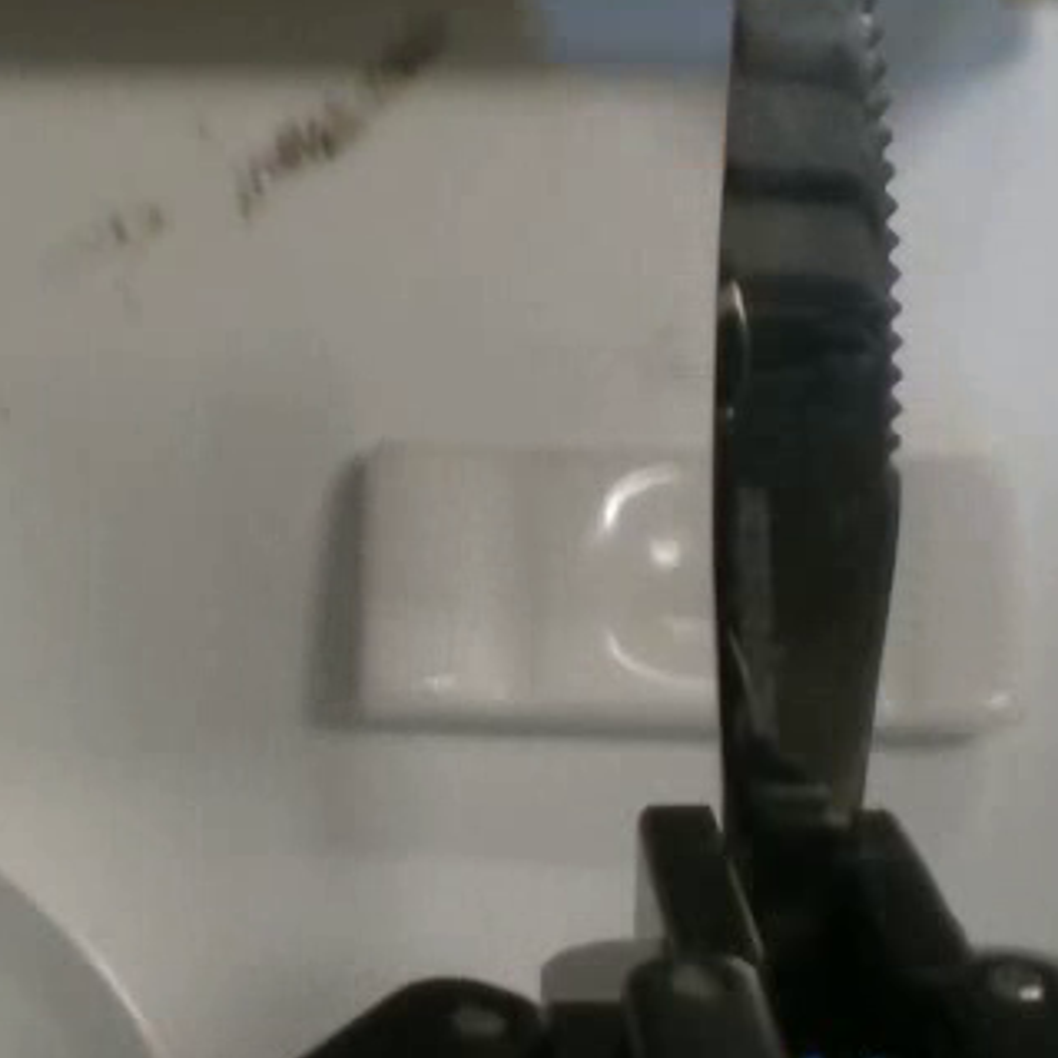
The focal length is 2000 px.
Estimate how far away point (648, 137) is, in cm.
31.5
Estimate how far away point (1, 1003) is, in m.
0.28
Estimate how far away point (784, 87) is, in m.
0.17
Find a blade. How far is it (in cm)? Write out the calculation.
Pixel: (814, 462)
Edges: (718, 320), (893, 320)
Span in the image = 893 - 718 = 175 px
Real span ≈ 1.5 cm
Depth = focal length × real span / span in the image = 2000 × 1.5 / 175 = 17.1 cm
